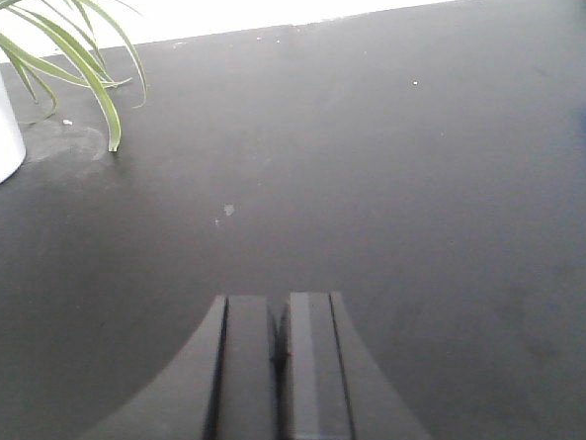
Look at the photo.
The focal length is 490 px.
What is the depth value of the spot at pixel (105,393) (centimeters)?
26.5 cm.

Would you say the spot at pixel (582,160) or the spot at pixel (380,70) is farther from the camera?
The spot at pixel (380,70).

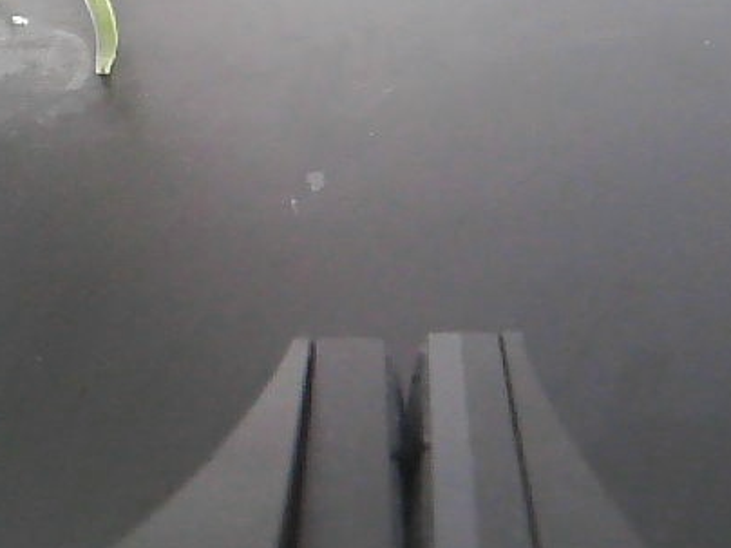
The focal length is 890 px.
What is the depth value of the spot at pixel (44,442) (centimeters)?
30.2 cm.

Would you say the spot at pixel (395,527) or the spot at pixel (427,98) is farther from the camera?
The spot at pixel (427,98).

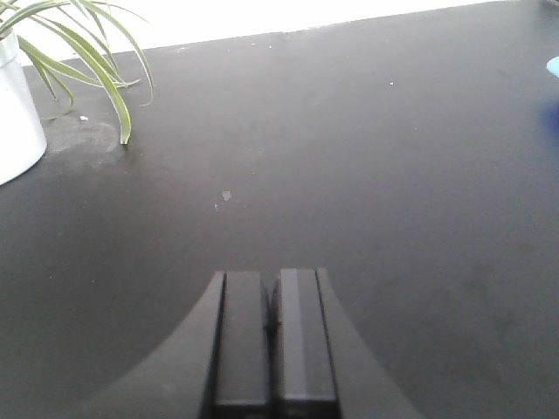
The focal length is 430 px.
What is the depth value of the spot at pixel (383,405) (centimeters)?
6.9 cm.

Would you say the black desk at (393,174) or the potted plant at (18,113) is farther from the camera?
The potted plant.

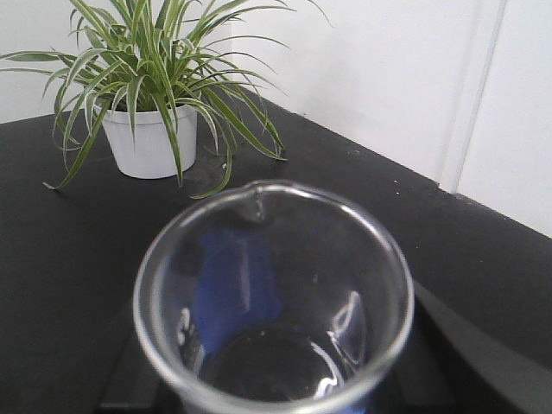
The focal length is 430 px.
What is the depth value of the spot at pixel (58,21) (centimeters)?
92.7 cm.

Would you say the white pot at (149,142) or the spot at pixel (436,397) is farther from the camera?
The white pot at (149,142).

